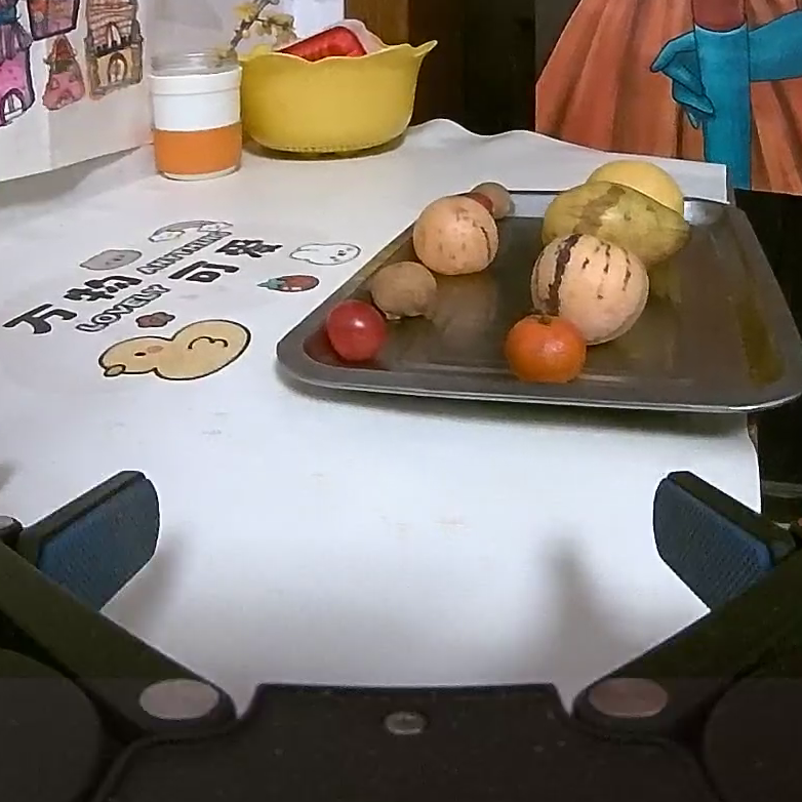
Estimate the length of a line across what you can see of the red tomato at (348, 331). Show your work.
Actual span ≈ 2.6 cm
Endpoints: (323, 329), (386, 334)
Span in pixels = √((386 - 323)² + (334 - 329)²) = 63 px
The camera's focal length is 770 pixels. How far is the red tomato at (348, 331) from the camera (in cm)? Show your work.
Depth = focal length × actual span / span in pixels = 770 × 2.6 / 63 = 31.8 cm
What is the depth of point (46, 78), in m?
0.520
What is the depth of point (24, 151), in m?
0.515
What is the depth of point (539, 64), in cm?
101.0
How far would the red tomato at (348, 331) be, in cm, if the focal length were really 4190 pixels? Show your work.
Depth = focal length × actual span / span in pixels = 4190 × 2.6 / 63 = 172.9 cm
